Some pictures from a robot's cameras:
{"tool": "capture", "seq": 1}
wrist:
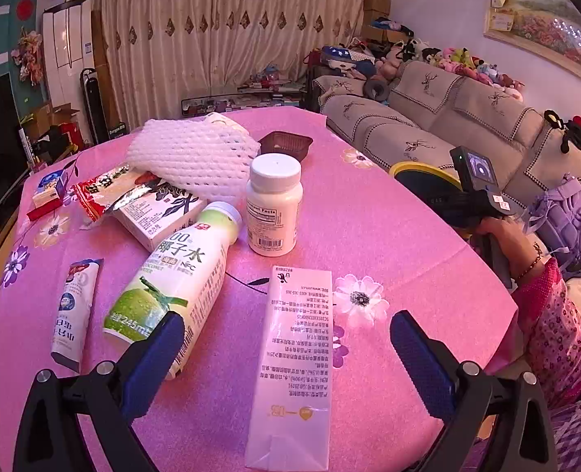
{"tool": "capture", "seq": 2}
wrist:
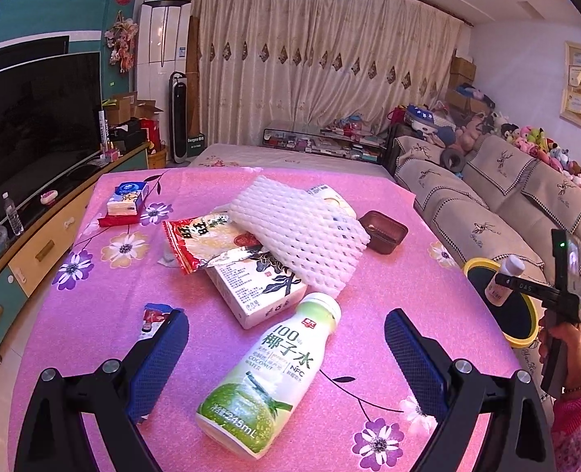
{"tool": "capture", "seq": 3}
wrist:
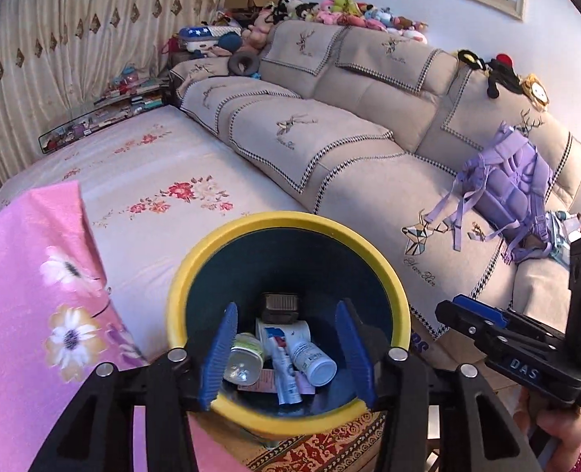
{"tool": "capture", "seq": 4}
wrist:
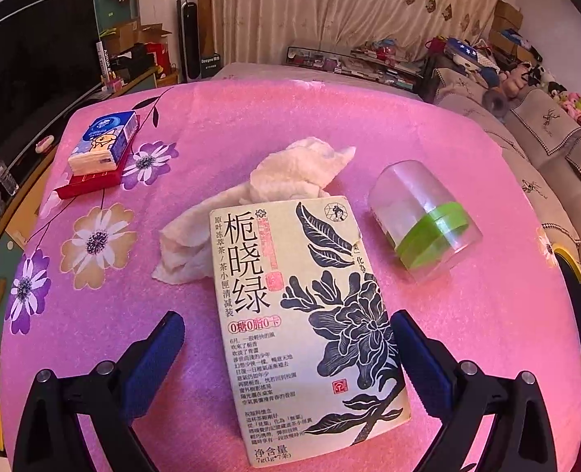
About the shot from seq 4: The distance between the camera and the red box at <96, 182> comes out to 0.170 metres.
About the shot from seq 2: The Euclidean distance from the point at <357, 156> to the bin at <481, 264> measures 2.166 metres.
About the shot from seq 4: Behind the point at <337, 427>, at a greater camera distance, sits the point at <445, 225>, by 0.049 metres.
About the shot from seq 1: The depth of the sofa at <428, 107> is 1.532 metres.
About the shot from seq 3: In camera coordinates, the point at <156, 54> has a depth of 1.720 metres.
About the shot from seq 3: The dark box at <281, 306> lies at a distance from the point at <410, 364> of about 0.308 metres.
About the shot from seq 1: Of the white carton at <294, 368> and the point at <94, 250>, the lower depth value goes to the white carton at <294, 368>.
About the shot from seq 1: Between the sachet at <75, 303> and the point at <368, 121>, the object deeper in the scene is the point at <368, 121>.
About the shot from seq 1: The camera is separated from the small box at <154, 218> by 0.214 metres.
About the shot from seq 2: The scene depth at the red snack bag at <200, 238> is 0.255 metres.
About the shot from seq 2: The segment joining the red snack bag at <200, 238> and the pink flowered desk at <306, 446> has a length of 0.223 metres.
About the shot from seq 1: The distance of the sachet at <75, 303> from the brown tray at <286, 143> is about 0.340 metres.
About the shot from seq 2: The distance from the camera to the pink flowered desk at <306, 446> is 0.143 metres.
